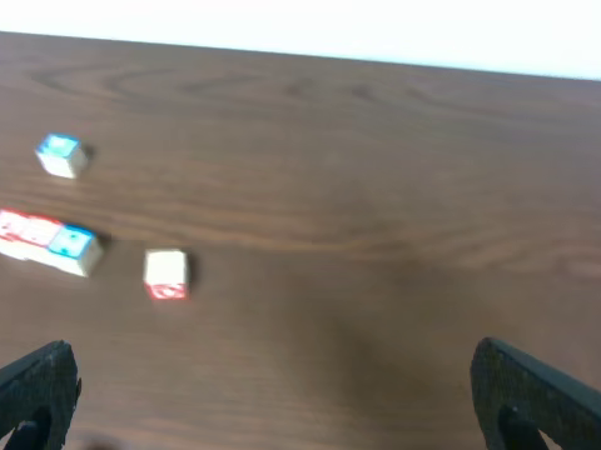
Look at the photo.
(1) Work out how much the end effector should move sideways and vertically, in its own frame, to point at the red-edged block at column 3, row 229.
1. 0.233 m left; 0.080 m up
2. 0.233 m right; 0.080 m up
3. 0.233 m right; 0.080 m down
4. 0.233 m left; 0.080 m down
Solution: 4
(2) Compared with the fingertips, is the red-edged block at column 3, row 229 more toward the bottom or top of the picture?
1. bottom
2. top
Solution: 2
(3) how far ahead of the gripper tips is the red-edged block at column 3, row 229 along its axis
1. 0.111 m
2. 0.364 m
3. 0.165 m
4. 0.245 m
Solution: 4
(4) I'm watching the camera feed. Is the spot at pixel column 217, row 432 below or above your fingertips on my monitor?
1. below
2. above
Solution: 1
